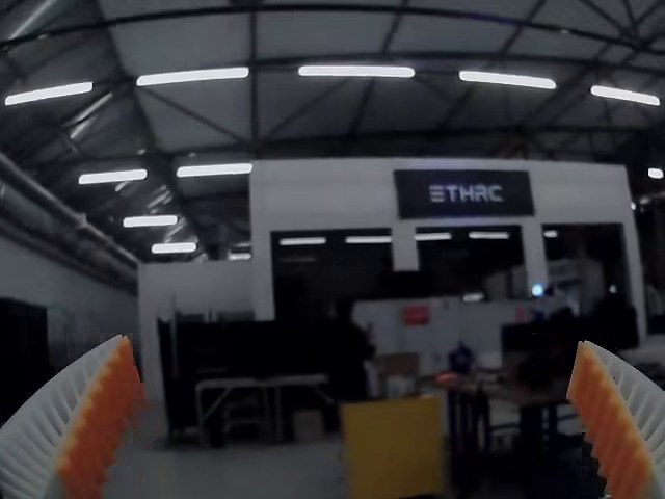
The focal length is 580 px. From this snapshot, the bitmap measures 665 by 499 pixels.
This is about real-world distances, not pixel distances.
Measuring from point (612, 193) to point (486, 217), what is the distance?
0.767m

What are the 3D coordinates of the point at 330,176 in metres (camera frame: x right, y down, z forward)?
(-0.134, -0.407, 2.780)

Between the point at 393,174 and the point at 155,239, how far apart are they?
5.337ft

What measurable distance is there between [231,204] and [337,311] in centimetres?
117.2

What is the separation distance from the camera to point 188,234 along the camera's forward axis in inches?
135.23

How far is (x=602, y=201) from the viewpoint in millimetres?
2816

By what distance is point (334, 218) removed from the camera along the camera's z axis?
108.02 inches

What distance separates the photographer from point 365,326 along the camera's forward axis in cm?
271.2

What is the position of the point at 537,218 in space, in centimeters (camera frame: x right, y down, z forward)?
(90.8, -20.8, 278.4)

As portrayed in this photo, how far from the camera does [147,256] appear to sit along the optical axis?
3433 mm

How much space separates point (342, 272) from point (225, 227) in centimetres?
103.5

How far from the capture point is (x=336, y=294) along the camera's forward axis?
274.4cm

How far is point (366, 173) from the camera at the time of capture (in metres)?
2.791

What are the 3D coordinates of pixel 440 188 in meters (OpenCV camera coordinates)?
(0.401, -0.349, 2.787)

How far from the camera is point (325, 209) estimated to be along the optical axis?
2.749m

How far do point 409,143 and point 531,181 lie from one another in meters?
0.704

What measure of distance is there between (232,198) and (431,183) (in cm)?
133.5

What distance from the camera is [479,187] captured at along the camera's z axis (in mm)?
2796
